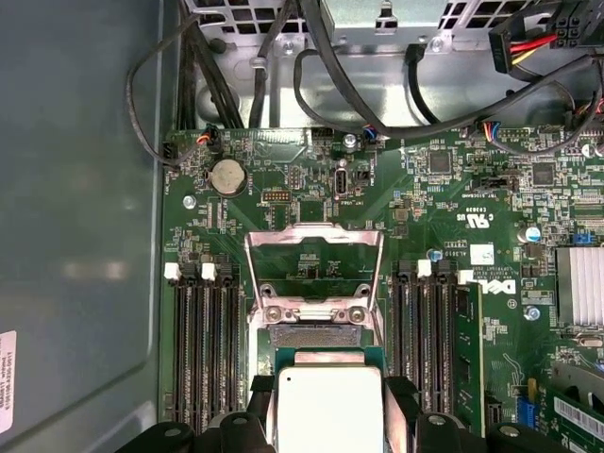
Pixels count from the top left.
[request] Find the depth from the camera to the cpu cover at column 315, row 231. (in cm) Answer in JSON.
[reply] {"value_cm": 16.2}
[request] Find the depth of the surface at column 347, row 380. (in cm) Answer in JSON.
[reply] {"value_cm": 14.2}
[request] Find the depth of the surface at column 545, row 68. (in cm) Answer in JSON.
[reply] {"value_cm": 21.0}
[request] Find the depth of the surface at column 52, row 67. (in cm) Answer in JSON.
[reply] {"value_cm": 13.1}
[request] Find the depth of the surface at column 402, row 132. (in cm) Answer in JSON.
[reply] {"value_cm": 20.7}
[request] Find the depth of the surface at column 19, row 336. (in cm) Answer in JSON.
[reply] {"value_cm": 11.8}
